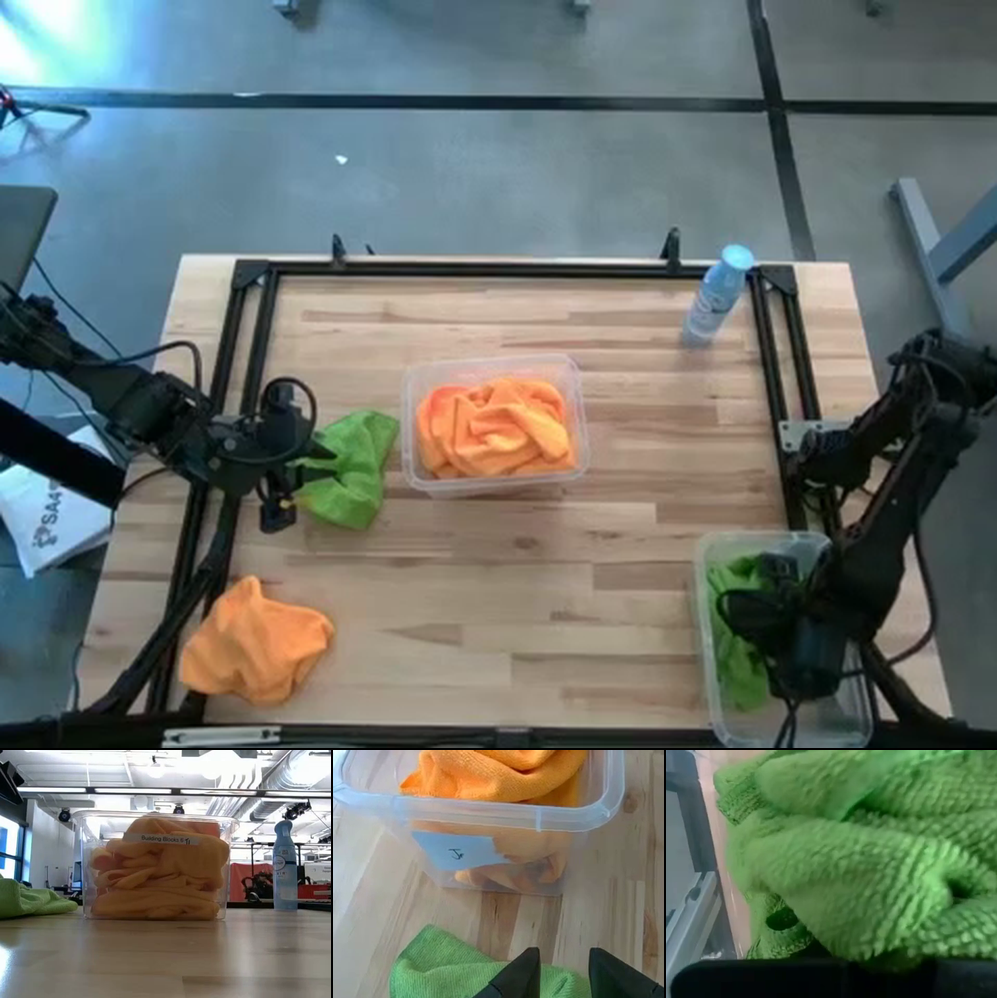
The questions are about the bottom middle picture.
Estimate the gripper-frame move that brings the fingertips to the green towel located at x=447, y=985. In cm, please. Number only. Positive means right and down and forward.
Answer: [-8.8, 8.2, 10.5]
